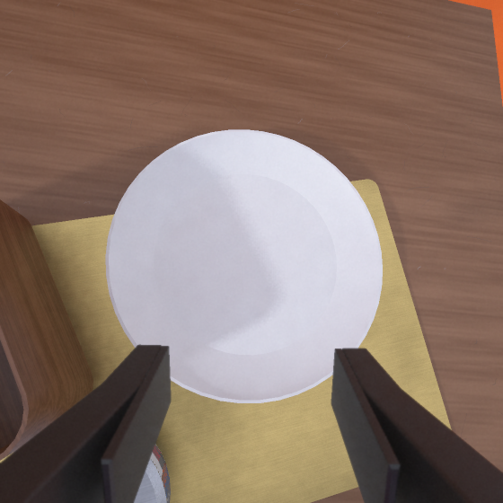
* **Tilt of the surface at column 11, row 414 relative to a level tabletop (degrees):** 0
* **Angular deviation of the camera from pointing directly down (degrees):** 16
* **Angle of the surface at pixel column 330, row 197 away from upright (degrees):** 62
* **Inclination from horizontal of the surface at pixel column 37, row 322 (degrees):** 90
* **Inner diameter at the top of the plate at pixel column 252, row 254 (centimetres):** 17.5
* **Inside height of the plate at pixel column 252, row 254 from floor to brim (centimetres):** 1.5
